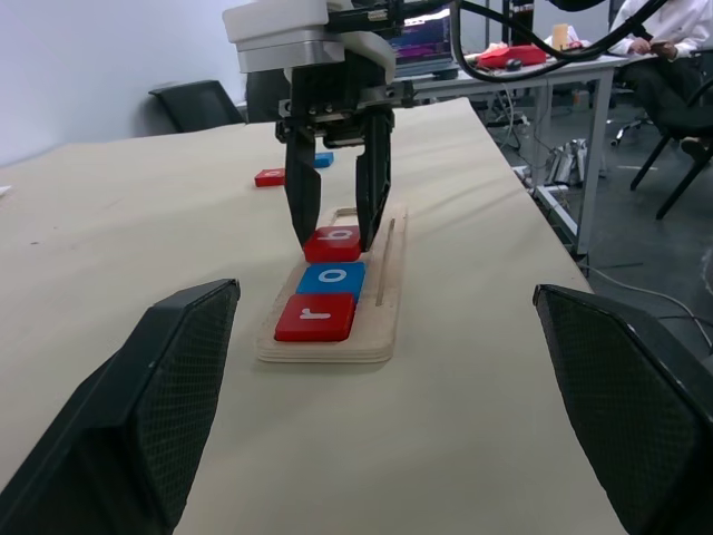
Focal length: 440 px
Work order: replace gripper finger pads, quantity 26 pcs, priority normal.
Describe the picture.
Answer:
A black robotic gripper reaches down to a red block in a wooden tray that also holds a blue block and another red one, on a pale table.
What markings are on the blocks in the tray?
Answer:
Each block in the tray has a pale letter-like character on its top.
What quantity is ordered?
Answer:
26 pcs
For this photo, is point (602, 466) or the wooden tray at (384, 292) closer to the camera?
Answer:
point (602, 466)
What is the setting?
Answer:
It is an indoor workspace with a long, pale table, chairs and another desk in the background.
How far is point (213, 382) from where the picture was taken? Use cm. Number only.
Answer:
8.4
